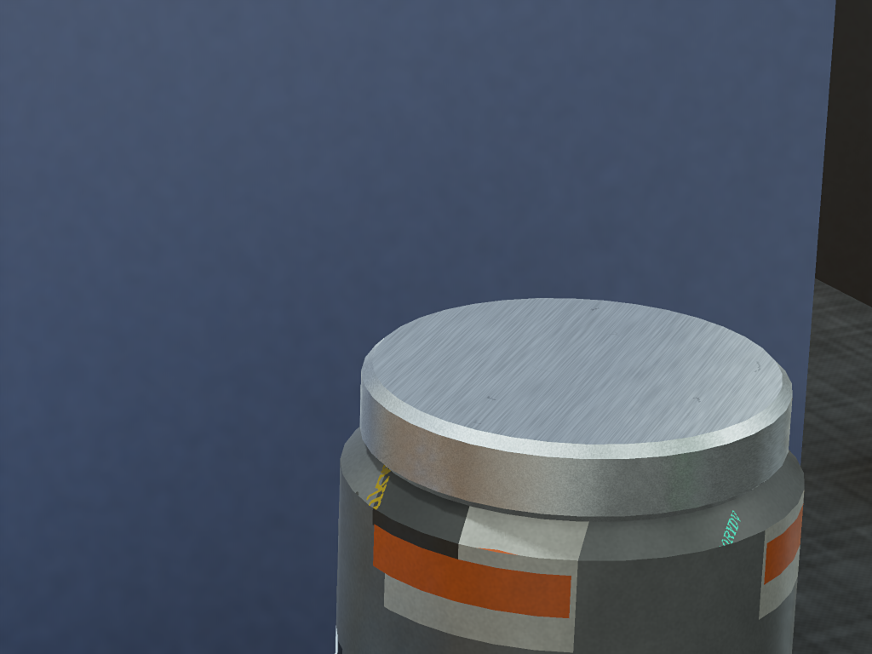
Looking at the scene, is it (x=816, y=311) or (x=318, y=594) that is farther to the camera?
(x=816, y=311)

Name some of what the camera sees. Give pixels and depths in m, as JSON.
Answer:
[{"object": "jar", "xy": [569, 487], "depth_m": 0.595}]

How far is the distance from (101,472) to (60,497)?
1.1cm

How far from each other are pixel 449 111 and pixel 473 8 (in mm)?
24

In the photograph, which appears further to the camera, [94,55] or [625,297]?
[625,297]

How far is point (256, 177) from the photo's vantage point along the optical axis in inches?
29.68

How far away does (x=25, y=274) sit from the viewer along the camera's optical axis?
747mm

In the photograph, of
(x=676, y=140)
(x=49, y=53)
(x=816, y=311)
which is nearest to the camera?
(x=49, y=53)

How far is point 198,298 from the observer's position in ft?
2.493

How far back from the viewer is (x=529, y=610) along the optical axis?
600 millimetres

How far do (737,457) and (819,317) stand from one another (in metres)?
0.506

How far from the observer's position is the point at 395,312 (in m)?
0.774

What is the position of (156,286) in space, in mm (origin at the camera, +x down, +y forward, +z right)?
(-9, 756, -63)

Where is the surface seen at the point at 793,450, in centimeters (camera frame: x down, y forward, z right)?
(3.0, 81.6, 8.7)

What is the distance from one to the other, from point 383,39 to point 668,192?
0.080 m

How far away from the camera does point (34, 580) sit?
0.773 m

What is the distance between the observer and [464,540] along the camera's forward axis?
60.0 centimetres

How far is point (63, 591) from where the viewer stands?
0.776 meters
